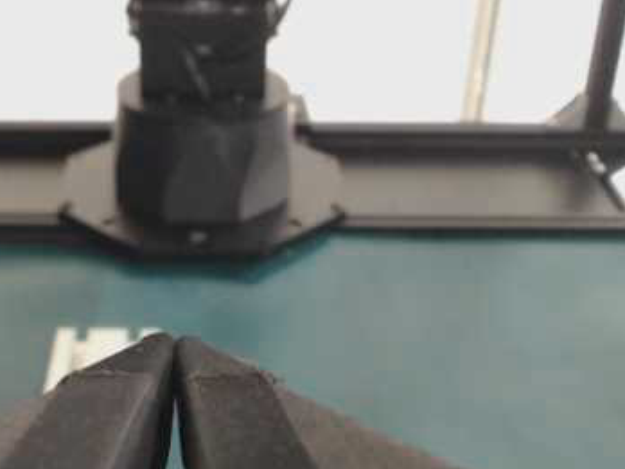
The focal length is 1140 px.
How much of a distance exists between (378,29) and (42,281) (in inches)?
25.98

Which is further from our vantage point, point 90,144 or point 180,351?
point 90,144

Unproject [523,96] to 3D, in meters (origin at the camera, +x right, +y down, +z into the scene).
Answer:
(0.240, -0.158, 1.348)

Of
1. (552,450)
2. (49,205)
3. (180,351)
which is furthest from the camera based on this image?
(49,205)

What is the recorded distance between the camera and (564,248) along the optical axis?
79.4 cm

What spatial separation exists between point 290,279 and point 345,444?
62.8 centimetres

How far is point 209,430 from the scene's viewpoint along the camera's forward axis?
11.7cm

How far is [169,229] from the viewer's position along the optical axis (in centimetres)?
74.7

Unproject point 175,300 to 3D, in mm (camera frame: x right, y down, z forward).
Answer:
(-85, 41, 706)

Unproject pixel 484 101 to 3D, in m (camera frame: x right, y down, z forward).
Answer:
(0.194, -0.151, 1.337)

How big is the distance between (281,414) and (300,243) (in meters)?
0.646

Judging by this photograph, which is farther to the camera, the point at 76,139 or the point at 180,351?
the point at 76,139

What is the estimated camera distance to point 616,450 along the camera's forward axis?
0.592 m

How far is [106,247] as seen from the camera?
74.8 centimetres

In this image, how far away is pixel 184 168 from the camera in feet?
2.372

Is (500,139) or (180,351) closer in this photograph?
(180,351)

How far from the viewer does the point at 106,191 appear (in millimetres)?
795

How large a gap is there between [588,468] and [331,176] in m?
0.330

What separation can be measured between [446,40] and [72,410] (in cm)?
121.3

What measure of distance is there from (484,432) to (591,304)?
0.539 feet

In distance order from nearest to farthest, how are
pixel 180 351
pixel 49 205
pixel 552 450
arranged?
1. pixel 180 351
2. pixel 552 450
3. pixel 49 205

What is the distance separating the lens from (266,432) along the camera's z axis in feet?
0.376

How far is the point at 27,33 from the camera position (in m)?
1.177
